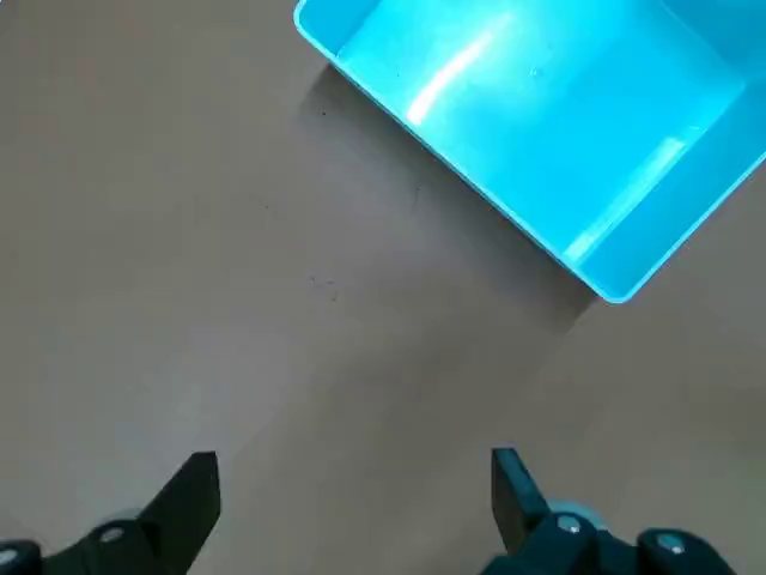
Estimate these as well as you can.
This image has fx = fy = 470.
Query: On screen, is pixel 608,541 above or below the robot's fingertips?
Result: below
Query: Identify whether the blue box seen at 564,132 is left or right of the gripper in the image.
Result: right
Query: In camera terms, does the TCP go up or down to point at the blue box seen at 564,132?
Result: up
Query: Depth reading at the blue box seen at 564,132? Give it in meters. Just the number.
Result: 0.422
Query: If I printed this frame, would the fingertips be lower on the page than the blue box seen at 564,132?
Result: yes
